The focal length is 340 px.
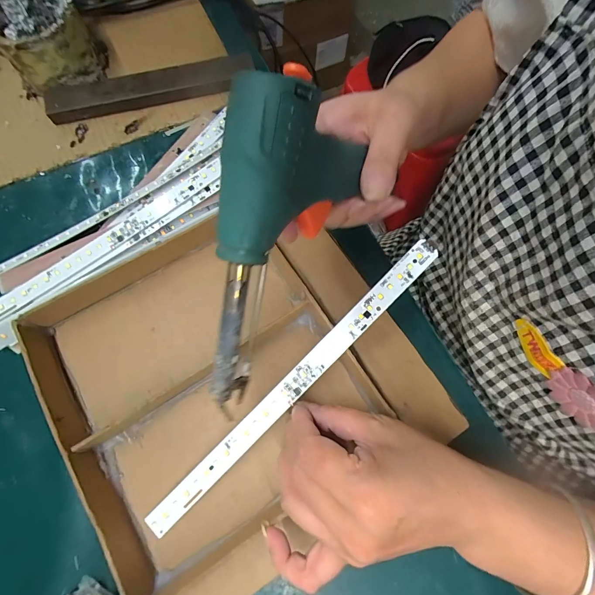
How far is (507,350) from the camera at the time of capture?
8.91 inches

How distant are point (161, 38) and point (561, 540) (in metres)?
0.613

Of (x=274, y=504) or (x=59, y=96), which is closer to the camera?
(x=274, y=504)

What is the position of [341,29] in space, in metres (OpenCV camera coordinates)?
(0.143, -0.865, 1.086)

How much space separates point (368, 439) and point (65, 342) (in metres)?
0.252

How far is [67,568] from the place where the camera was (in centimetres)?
23.6

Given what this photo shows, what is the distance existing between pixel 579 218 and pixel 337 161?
0.419 feet

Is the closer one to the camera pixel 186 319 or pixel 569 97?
pixel 569 97

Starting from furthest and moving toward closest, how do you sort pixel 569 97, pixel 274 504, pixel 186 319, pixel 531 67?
pixel 186 319, pixel 274 504, pixel 531 67, pixel 569 97

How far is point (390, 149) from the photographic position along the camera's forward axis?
0.655 ft

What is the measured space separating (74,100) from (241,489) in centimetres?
39.0

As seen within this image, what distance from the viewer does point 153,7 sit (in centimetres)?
38.6

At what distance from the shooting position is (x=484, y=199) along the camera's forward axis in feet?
0.703

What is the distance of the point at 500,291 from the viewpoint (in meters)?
0.218

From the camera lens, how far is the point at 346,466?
0.178 metres

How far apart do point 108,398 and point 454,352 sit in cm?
29.1

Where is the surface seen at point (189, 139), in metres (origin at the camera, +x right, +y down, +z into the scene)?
(-0.108, -0.158, 0.337)

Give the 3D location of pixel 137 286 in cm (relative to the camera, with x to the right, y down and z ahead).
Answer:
(-14.0, -0.9, 29.4)

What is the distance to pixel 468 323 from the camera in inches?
9.46

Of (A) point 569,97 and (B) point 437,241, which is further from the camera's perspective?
(B) point 437,241

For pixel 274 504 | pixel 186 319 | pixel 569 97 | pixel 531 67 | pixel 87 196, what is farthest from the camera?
pixel 87 196

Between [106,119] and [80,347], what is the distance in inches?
9.13

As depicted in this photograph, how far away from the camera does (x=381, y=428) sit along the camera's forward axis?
209 mm
